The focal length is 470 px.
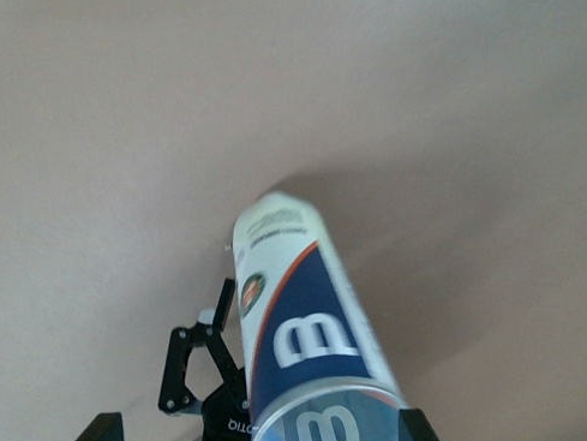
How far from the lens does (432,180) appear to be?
0.374 m

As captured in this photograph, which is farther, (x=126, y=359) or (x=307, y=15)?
(x=126, y=359)

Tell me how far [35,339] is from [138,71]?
27.0cm

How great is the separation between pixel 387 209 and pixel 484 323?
14.1cm

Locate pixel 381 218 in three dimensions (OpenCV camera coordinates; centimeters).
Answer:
(7.2, -0.2, 38.6)

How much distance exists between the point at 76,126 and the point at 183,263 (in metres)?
0.139

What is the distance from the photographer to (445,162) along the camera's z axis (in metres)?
0.369

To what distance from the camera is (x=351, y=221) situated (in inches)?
15.28

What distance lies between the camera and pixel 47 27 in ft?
1.161

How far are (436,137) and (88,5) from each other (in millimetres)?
278

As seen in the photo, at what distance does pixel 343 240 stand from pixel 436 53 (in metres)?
0.159

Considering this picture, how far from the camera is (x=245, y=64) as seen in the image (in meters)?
0.355

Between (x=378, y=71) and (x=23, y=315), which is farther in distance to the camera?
(x=23, y=315)

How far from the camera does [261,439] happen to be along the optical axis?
6.54 inches

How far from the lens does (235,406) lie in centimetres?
25.7

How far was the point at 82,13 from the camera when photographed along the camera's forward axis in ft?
1.150

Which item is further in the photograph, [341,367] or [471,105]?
[471,105]

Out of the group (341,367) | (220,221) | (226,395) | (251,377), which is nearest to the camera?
(341,367)

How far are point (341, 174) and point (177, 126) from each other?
0.445 feet

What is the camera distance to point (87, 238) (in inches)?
15.76

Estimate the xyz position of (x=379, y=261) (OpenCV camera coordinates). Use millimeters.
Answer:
(74, 35, 397)

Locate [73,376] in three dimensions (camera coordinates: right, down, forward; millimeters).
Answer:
(-215, 153, 443)

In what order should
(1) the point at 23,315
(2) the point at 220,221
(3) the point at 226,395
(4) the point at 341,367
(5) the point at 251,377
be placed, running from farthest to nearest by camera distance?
(1) the point at 23,315, (2) the point at 220,221, (3) the point at 226,395, (5) the point at 251,377, (4) the point at 341,367
